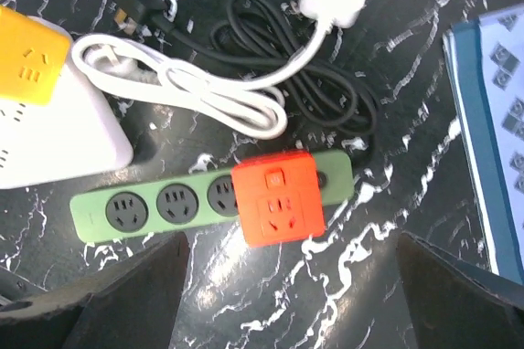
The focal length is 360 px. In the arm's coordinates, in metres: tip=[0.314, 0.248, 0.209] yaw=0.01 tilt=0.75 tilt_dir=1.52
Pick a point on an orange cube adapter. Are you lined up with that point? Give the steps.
Orange cube adapter: at (277, 185)
Going straight down, the gripper lands at: (286, 202)
Gap right in the image ~ -0.006 m
Gap up in the image ~ 0.013 m
Image right, in the arm's axes = (cos(yaw), sin(yaw)) = (cos(0.01), sin(0.01)) = (1.000, 0.010)
Image up, in the arm's axes = (-sin(yaw), cos(yaw)) = (-0.010, 1.000)
Move = gap right * image right + gap up * image up = -0.006 * (1.000, 0.010) + 0.013 * (-0.010, 1.000) = (-0.006, 0.013) m
Goal = tip + move = (0.314, 0.248) + (-0.006, 0.013) = (0.308, 0.261) m
Distance to move = sqrt((-0.006)**2 + 0.013**2) = 0.014 m
Lined up (within 0.02 m)? 0.014 < 0.02, so yes
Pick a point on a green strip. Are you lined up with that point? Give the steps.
Green strip: at (88, 206)
Going straight down, the gripper lands at: (286, 202)
Gap right in the image ~ -0.172 m
Gap up in the image ~ -0.009 m
Image right, in the arm's axes = (cos(yaw), sin(yaw)) = (cos(0.01), sin(0.01)) = (1.000, 0.010)
Image up, in the arm's axes = (-sin(yaw), cos(yaw)) = (-0.010, 1.000)
Move = gap right * image right + gap up * image up = -0.172 * (1.000, 0.010) + (-0.009) * (-0.010, 1.000) = (-0.172, -0.011) m
Goal = tip + move = (0.314, 0.248) + (-0.172, -0.011) = (0.142, 0.237) m
Distance to move = sqrt((-0.172)**2 + (-0.011)**2) = 0.172 m
Lined up (within 0.02 m)? 0.172 >= 0.02, so no
